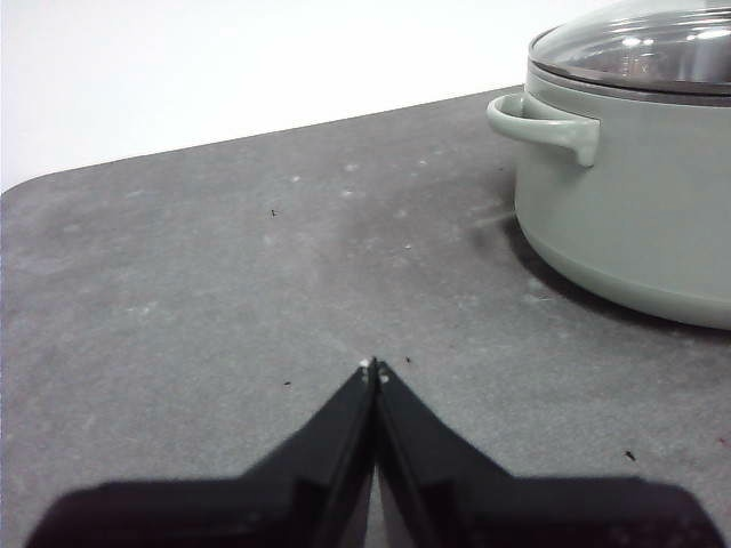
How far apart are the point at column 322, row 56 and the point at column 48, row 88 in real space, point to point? About 35.1 cm, straight-line.
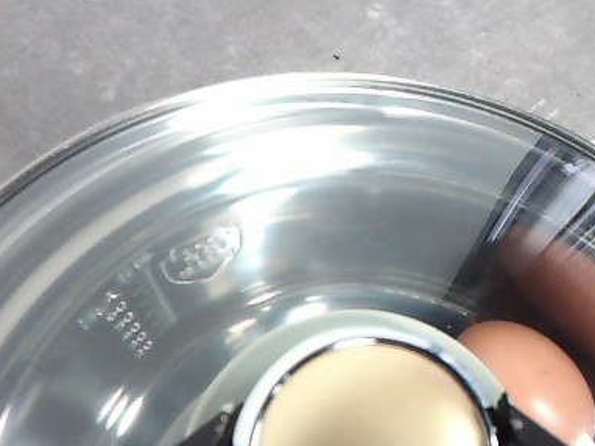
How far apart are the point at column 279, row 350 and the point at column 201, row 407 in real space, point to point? About 2.6 cm, straight-line.
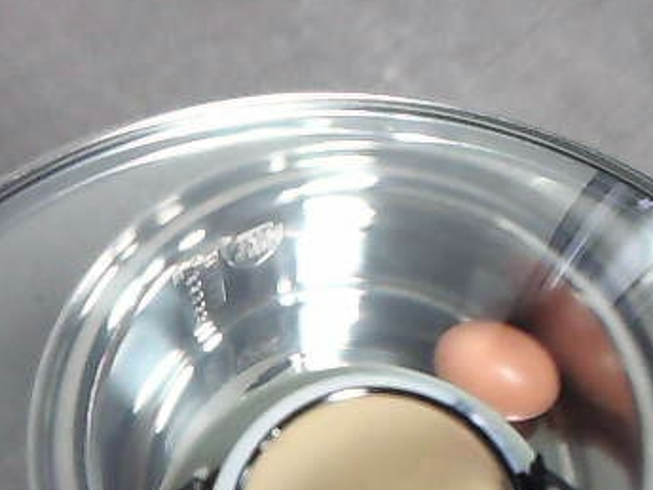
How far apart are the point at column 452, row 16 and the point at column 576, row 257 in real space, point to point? About 43.0 cm, straight-line.
